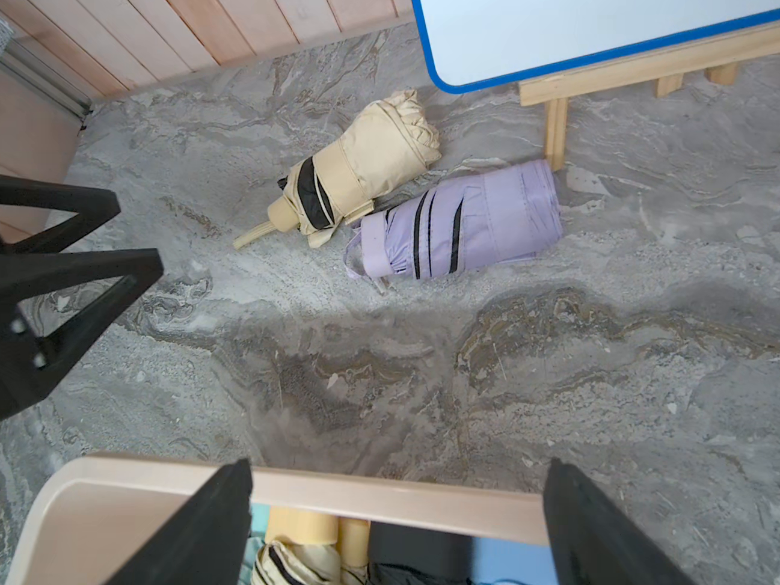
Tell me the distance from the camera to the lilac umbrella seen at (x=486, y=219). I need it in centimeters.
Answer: 29.9 centimetres, roughly.
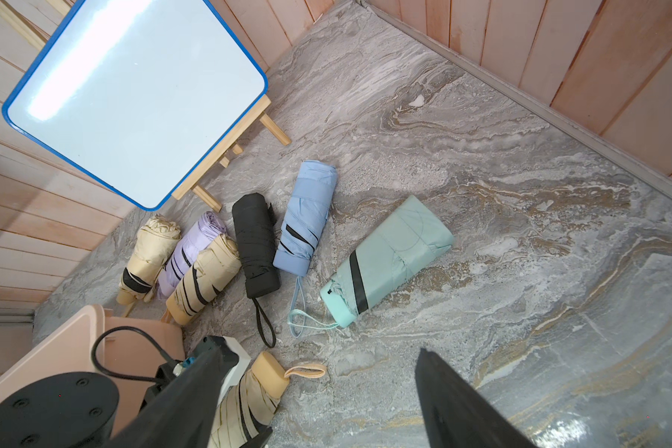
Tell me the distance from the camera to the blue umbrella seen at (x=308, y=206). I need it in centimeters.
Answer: 35.7 centimetres, roughly.
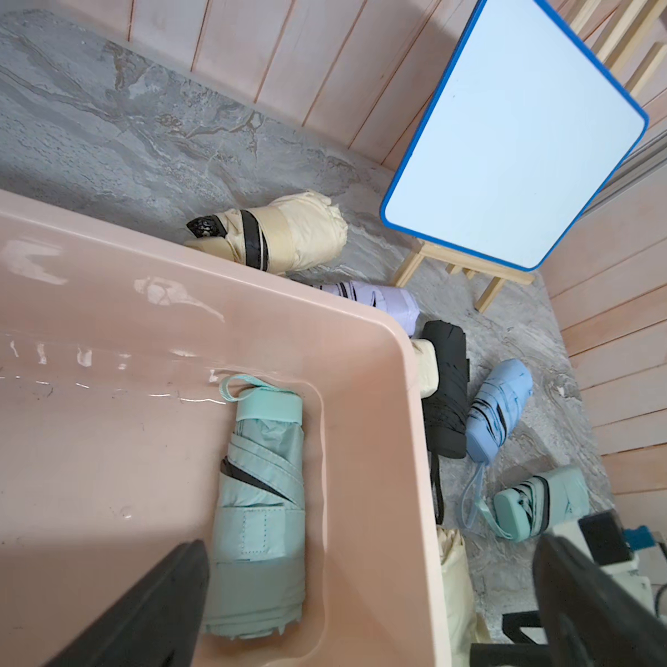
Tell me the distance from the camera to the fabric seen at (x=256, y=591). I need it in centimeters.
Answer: 23.8 centimetres, roughly.
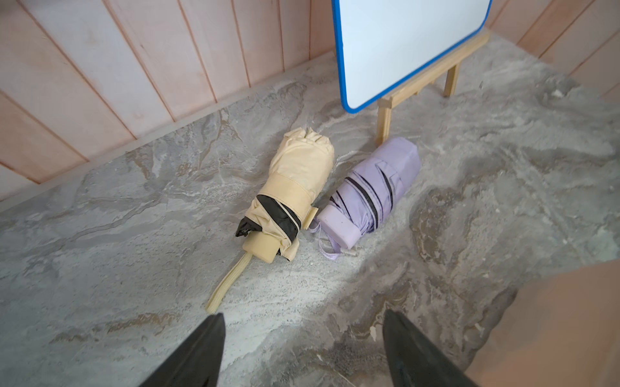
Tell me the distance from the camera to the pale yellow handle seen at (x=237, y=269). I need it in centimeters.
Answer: 24.4 centimetres, roughly.
